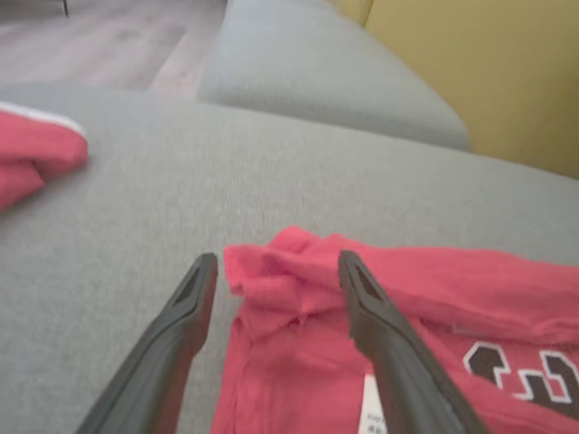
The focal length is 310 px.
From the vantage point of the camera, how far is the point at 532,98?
0.601m

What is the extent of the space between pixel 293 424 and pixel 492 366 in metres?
0.123

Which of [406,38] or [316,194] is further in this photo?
[406,38]

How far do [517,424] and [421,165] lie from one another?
265 millimetres

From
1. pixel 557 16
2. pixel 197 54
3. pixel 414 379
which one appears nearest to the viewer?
pixel 414 379

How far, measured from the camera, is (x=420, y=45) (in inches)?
38.64

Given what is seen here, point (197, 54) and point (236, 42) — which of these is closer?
point (236, 42)

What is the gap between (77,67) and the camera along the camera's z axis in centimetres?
122.6

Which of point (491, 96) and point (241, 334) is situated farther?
point (491, 96)

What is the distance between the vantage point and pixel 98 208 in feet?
0.641

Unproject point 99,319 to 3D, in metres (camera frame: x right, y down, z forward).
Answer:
(-0.094, 0.051, 0.145)

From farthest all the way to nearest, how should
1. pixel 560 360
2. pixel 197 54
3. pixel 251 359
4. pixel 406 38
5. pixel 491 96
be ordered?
pixel 197 54, pixel 406 38, pixel 491 96, pixel 560 360, pixel 251 359

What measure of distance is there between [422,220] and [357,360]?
0.502 feet

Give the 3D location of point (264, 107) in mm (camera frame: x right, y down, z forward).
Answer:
(-44, -192, 551)

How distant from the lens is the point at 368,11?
1.423 metres

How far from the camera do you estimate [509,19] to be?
26.60 inches

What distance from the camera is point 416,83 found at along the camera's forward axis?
76.6cm

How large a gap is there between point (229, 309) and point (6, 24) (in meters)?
2.107

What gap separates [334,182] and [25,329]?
0.769 ft

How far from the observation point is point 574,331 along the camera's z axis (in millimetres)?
191

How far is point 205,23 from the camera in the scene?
2240 millimetres

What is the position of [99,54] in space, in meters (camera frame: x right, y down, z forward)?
(-0.873, -0.752, 1.390)

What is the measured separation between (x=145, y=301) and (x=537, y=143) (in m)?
0.745
